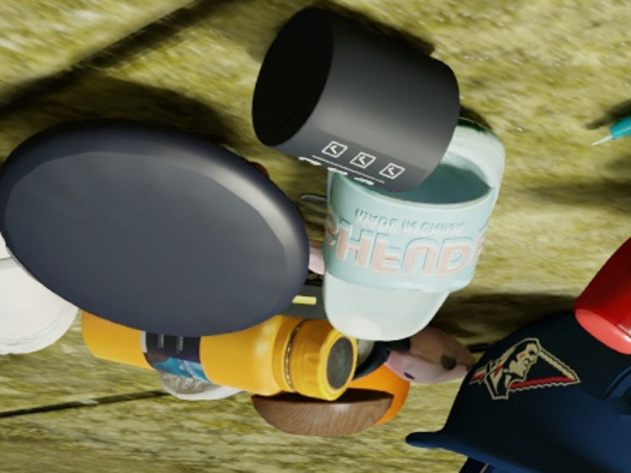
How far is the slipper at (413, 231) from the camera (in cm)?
79.4
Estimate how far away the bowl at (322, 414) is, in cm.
106.0
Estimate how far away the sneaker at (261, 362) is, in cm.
115.6
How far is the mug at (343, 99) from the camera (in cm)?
65.8
